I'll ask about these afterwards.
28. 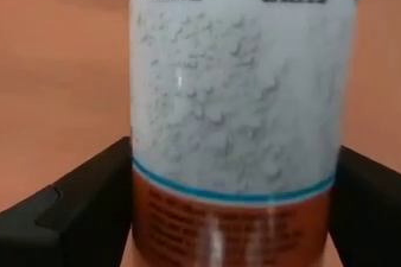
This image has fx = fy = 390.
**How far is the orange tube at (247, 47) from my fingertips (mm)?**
50 millimeters

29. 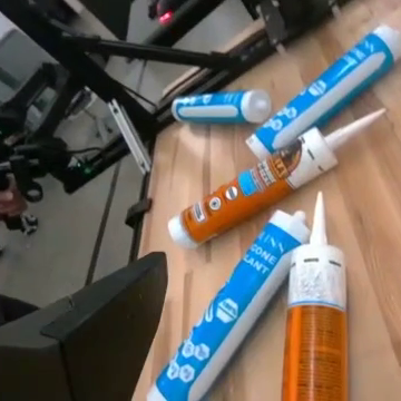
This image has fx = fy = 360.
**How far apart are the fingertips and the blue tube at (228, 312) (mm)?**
236 millimeters

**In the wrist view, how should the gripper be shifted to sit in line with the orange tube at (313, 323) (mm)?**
right by 35 millimeters, down by 124 millimeters

